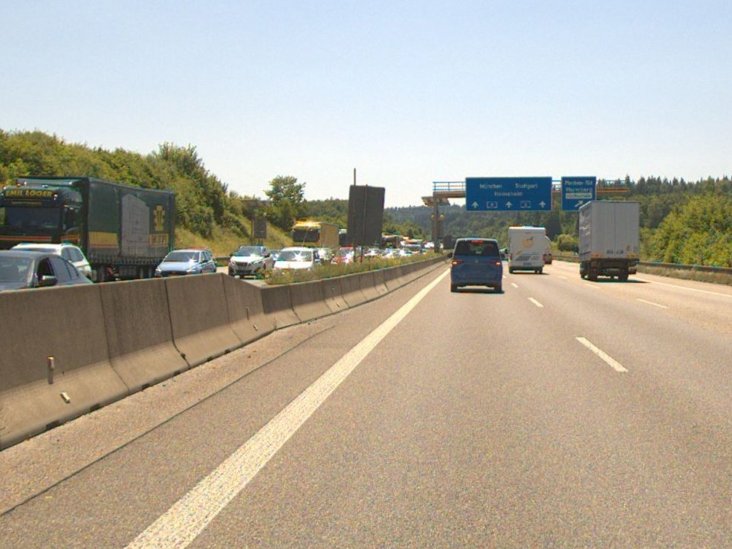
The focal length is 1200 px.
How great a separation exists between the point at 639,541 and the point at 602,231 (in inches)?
2166

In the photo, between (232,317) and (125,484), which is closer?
(125,484)

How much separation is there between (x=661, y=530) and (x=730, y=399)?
20.4ft

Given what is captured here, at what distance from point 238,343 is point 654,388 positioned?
745cm

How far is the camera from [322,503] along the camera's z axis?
7.38m

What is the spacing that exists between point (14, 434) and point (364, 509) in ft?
12.3

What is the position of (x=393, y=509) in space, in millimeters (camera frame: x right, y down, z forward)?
(167, 1335, 7202)

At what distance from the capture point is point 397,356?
1748 centimetres

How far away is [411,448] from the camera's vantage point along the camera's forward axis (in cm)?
943

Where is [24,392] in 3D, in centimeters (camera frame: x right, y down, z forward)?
(-284, 94, 1046)

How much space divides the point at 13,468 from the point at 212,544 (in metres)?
2.92

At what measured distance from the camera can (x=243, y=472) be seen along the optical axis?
8551 mm

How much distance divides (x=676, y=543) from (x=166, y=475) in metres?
3.67

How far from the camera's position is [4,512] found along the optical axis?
7266 millimetres

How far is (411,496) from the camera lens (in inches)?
299

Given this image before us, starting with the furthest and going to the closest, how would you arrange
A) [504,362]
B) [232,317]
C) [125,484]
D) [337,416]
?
[232,317]
[504,362]
[337,416]
[125,484]

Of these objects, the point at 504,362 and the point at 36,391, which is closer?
the point at 36,391

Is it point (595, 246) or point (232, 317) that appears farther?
point (595, 246)

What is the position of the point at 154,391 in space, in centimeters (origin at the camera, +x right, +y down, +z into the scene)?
(-231, 121, 1354)

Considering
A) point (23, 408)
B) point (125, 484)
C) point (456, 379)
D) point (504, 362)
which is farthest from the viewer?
point (504, 362)

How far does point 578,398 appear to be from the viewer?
495 inches

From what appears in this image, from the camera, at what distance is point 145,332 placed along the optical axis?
46.9 ft

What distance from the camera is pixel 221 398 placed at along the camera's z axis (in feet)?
41.4
